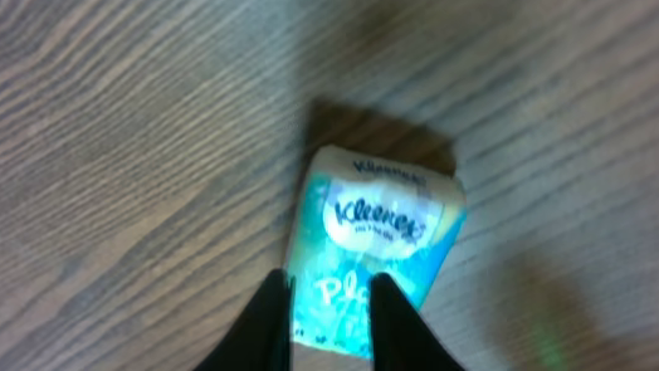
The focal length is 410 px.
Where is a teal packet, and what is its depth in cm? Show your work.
Position in the image: (380, 219)
Endpoints: (290, 239), (436, 273)
Size in pixels = sqrt((436 - 290)^2 + (273 - 239)^2) = 150 px
Physical size: about 4.9 cm
Distance from the camera = focal length * physical size / size in pixels = 410 * 4.9 / 150 = 13.4 cm
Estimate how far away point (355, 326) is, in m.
0.135
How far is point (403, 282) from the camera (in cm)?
12.9
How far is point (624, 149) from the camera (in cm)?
14.3
